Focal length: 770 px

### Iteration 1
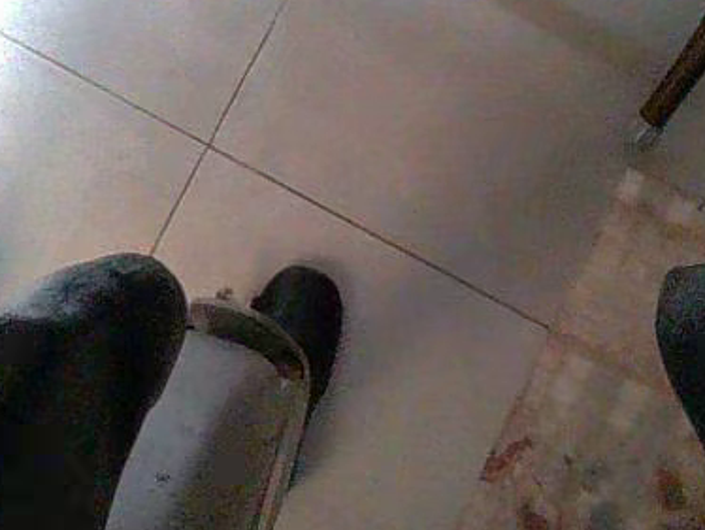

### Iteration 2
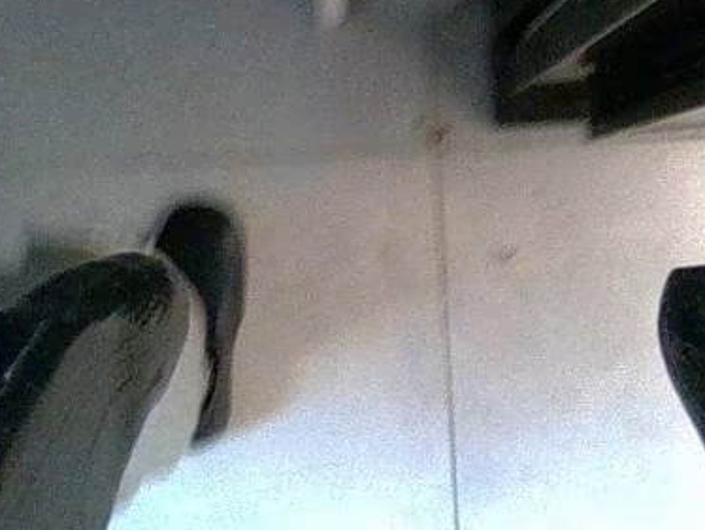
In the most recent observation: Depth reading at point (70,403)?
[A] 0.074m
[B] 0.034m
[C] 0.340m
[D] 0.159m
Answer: [A] 0.074m
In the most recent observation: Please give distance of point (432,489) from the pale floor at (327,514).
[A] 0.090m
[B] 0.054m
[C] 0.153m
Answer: [A] 0.090m
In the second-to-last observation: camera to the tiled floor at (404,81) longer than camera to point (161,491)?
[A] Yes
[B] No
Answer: [A] Yes
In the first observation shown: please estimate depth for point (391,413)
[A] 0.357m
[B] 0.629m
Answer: [B] 0.629m
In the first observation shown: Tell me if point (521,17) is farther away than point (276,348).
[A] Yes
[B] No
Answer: [A] Yes
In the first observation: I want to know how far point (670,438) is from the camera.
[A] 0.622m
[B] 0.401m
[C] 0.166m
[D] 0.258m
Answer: [A] 0.622m
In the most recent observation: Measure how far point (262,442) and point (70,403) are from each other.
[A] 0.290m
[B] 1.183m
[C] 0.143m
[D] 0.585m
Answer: [D] 0.585m
